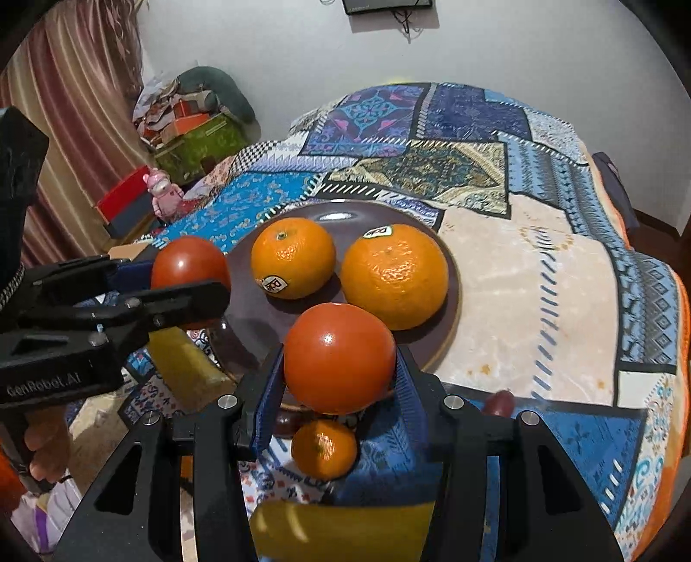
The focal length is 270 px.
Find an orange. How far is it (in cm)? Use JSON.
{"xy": [394, 272], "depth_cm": 14.5}
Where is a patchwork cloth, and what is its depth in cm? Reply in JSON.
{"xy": [565, 313], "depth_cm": 13.6}
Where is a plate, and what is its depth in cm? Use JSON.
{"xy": [255, 323], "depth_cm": 19.9}
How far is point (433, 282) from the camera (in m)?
0.15
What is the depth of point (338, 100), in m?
0.55
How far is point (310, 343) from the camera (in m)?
0.10
